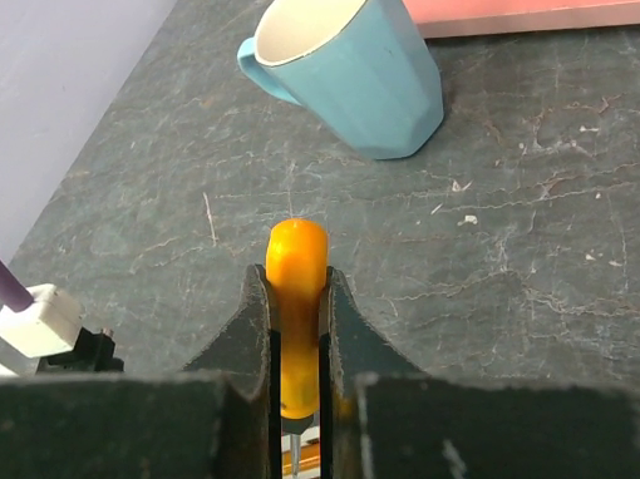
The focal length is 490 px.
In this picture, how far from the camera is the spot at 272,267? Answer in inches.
4.8 in
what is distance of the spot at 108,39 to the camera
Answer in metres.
0.748 m
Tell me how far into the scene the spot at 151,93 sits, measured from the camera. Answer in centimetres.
62.7 cm
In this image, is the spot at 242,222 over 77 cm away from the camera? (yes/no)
no
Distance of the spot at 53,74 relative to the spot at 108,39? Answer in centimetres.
10.5 cm
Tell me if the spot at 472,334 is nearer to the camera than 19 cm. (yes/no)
no
